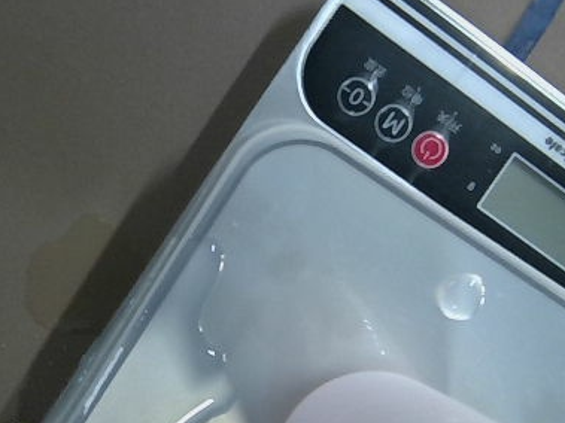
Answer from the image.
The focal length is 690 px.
For this image, is the spot at (134, 364) less than 30 centimetres away from the camera? Reply YES or NO.
YES
How far from the spot at (20, 306) is the spot at (134, 364)? A rough figure will do. Write numbers in words.
five centimetres
Guess how far the spot at (549, 212) is from the lens. A rough figure will do. Write numbers in words.
twenty-five centimetres
What distance is the spot at (304, 170) from the camera at? A rough figure will do. Write numbers in words.
twenty-two centimetres
At what distance from the camera does the spot at (245, 267) appear? A rough figure will do. Write numbers in words.
twenty-three centimetres
